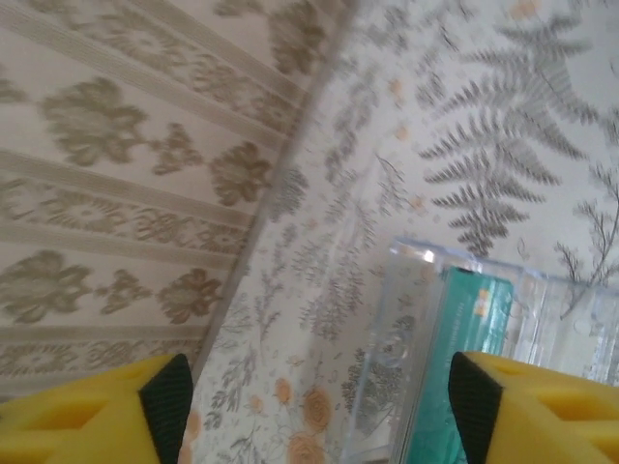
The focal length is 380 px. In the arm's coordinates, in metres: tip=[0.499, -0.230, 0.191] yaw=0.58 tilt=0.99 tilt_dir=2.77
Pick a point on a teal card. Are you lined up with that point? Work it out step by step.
Teal card: at (447, 338)
Where the gripper would land if lowered straight down: (444, 360)
Error right in the picture ≈ 0.000 m
Error up in the picture ≈ 0.008 m
Picture right, in the arm's axes = (cos(yaw), sin(yaw)) = (cos(0.58), sin(0.58)) = (0.836, 0.548)
Picture up, in the arm's axes = (-sin(yaw), cos(yaw)) = (-0.548, 0.836)
Move = error right × picture right + error up × picture up = 0.000 × (0.836, 0.548) + 0.008 × (-0.548, 0.836) = (-0.004, 0.007) m
New position = tip + move = (0.499, -0.230) + (-0.004, 0.007) = (0.495, -0.223) m
Length of the move = √((-0.004)² + 0.007²) = 0.008 m
Lined up (within 0.02 m)? 0.008 < 0.02, so yes
